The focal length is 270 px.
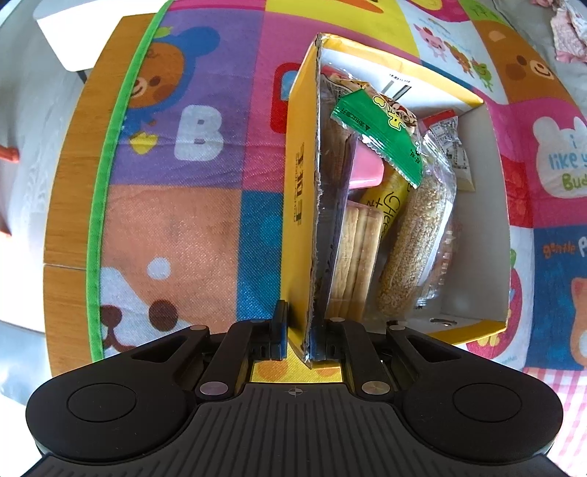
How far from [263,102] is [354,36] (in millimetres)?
146

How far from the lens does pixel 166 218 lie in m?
0.177

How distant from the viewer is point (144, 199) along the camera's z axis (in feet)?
0.569

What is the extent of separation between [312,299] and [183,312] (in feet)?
0.347

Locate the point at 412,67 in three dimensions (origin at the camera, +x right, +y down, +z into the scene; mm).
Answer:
(84, -122, 150)

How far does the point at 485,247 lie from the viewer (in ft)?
0.561

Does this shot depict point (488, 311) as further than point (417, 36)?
No

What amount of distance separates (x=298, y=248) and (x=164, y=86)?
17.7 centimetres

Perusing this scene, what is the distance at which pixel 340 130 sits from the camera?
12.9 centimetres

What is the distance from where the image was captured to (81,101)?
163 mm

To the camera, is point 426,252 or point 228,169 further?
point 228,169

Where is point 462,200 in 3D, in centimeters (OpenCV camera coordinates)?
(13.8, -3.4, 19.2)

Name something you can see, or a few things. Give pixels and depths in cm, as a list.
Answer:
- green-topped packet [382, 136]: 12.9 cm
- sesame bar [415, 242]: 15.8 cm
- yellow cardboard box [299, 206]: 13.4 cm

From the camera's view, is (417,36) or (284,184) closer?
(284,184)

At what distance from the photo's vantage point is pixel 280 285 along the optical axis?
183 millimetres

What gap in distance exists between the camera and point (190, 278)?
0.178m

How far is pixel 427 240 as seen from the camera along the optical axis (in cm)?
15.7

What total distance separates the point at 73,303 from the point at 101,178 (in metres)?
0.097
